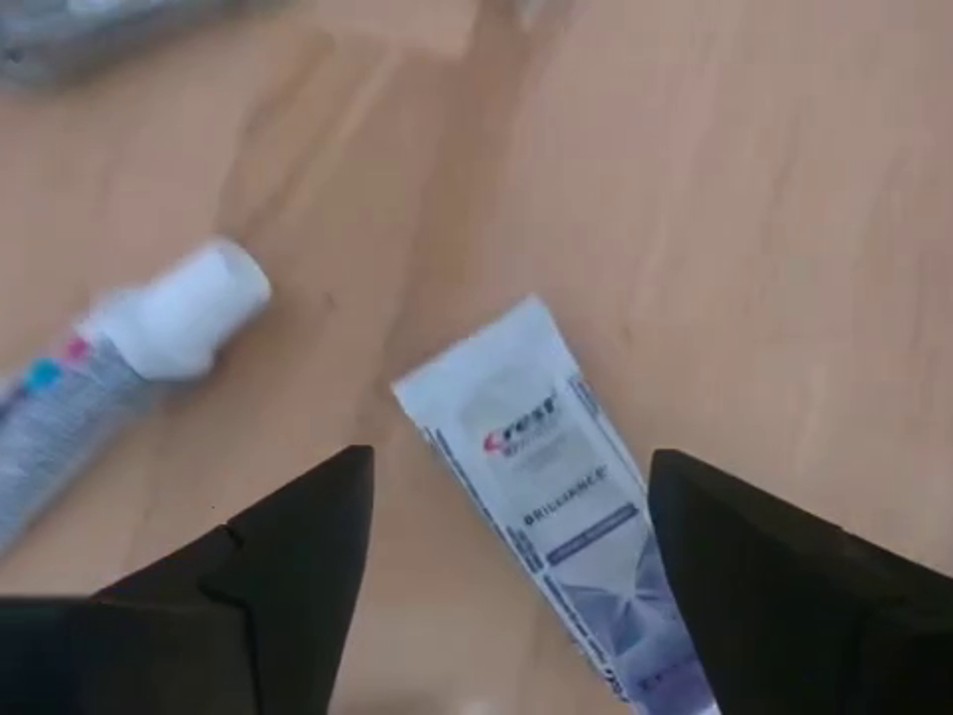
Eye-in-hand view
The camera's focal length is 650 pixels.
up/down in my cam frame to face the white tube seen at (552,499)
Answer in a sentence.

For pointing at the white tube seen at (552,499), the required shift in the wrist image is down.

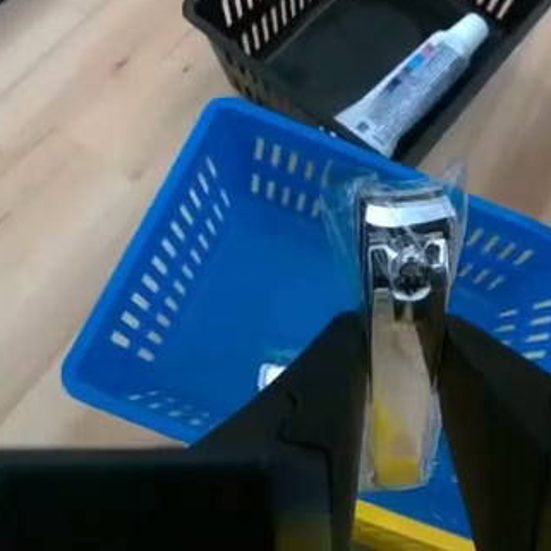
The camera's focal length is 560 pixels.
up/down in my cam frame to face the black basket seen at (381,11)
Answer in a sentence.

For pointing at the black basket seen at (381,11), the required shift in the wrist image is up.

